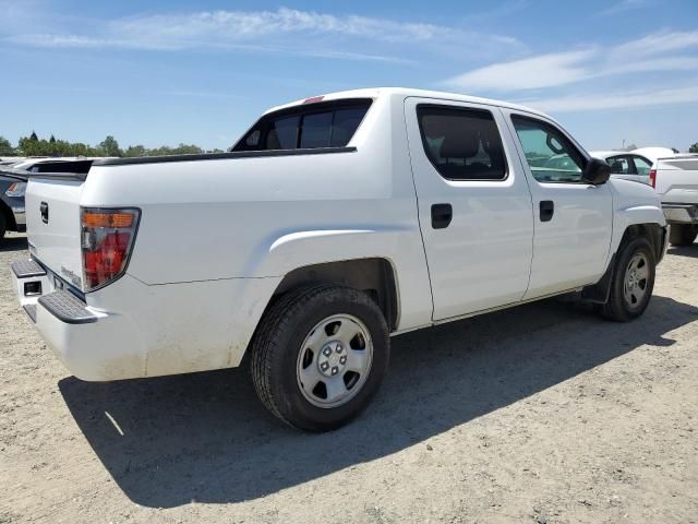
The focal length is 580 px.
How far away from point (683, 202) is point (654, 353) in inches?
231

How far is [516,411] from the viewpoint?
3586mm

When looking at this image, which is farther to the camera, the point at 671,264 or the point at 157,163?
the point at 671,264

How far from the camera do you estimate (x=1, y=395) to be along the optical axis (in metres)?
3.73

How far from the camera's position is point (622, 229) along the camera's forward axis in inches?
202

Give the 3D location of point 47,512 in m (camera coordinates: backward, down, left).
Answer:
(-2.58, 1.11, 1.34)

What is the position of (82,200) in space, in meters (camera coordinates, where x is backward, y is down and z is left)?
(-2.68, -0.28, 1.23)

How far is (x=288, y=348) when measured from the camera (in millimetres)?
3014

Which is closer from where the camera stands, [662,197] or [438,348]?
[438,348]

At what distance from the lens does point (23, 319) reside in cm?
541

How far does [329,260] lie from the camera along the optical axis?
3105 mm

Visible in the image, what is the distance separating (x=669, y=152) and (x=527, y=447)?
12150 millimetres

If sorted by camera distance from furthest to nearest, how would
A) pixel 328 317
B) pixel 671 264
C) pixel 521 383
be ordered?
pixel 671 264 → pixel 521 383 → pixel 328 317

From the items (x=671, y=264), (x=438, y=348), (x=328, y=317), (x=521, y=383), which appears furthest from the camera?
(x=671, y=264)

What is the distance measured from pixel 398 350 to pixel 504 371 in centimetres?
86

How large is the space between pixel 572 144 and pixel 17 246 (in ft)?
32.0

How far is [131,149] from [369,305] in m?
10.3

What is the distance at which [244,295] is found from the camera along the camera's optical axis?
287 cm

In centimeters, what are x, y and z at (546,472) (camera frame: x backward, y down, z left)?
(-290, 105, -99)

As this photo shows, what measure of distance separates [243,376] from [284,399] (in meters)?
1.17

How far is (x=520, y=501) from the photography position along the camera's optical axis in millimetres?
2664

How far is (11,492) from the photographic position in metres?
2.72

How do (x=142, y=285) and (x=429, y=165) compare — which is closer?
(x=142, y=285)
